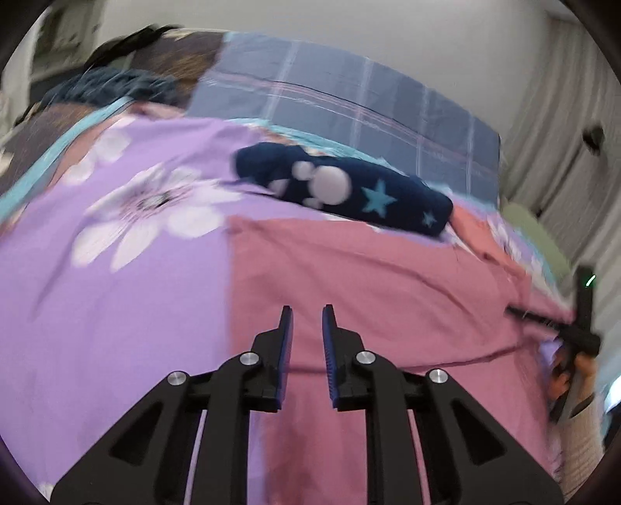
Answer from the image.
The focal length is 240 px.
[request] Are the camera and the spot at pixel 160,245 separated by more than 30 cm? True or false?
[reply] false
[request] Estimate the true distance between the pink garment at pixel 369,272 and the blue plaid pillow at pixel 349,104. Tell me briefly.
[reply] Just about 77.7 cm.
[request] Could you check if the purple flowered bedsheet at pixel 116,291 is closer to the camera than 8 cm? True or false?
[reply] false
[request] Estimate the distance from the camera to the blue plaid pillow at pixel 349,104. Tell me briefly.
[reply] Somewhere near 76.5 cm.
